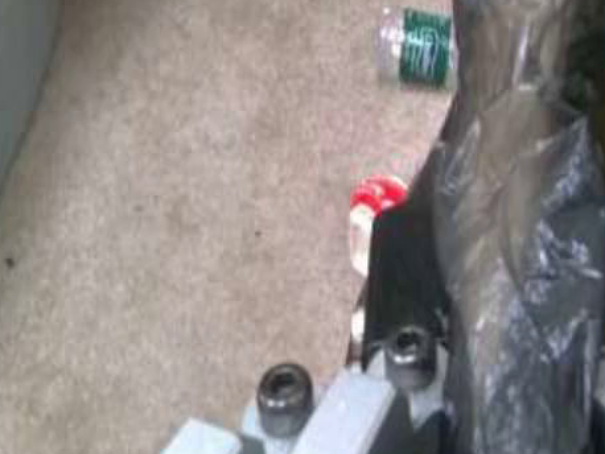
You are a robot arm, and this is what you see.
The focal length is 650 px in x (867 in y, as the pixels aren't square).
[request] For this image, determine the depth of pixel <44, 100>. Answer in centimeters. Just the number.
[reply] 84.4
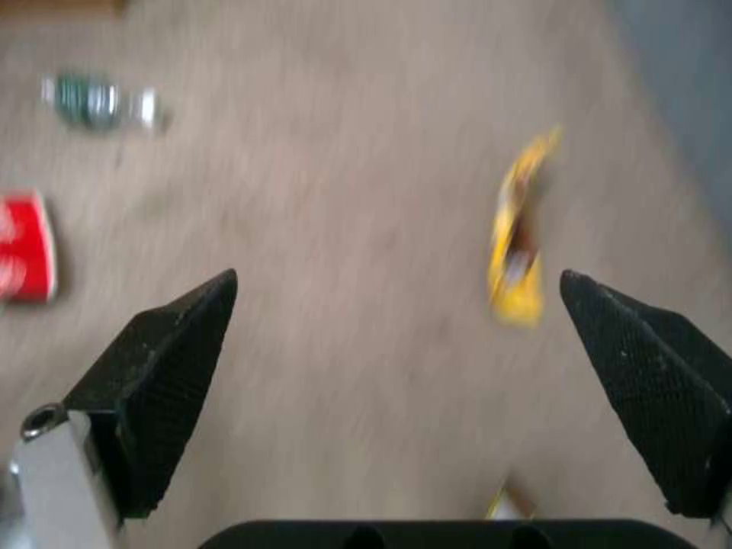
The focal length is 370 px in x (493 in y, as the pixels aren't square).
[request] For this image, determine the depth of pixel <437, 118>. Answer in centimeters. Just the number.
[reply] 56.6
